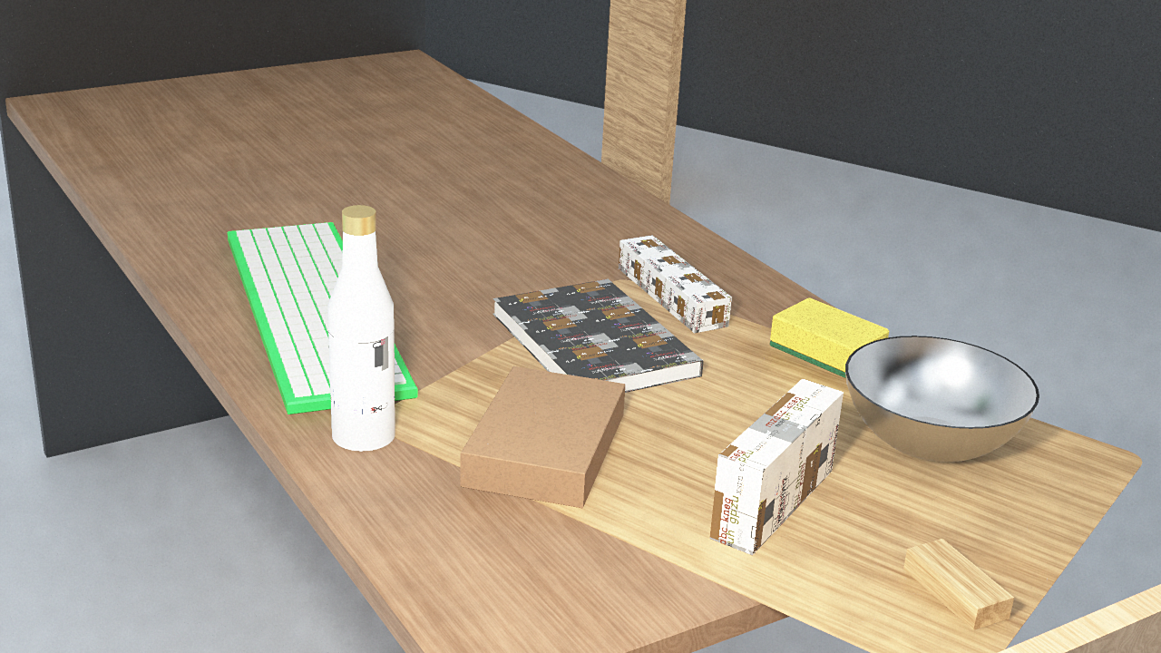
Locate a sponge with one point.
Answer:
(822, 334)

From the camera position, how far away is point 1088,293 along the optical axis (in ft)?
10.908

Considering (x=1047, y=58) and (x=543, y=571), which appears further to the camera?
(x=1047, y=58)

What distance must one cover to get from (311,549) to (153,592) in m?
0.248

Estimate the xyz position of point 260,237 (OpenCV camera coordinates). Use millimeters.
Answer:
(-385, -108, 1778)

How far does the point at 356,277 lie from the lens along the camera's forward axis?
1324 millimetres

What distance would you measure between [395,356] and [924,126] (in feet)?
8.645

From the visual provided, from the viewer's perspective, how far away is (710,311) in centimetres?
163.9

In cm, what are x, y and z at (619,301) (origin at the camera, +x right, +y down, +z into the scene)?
(4.4, -2.8, 166.1)

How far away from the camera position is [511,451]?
1.333 metres

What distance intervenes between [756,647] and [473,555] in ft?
3.309

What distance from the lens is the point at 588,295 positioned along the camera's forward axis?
5.483 ft

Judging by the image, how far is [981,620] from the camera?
119.2cm

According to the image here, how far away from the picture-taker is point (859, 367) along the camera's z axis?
1.480m

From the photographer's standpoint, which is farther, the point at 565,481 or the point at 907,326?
the point at 907,326

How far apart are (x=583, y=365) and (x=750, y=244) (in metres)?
2.011

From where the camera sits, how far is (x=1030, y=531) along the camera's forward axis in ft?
4.345

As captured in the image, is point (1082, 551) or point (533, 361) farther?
point (1082, 551)
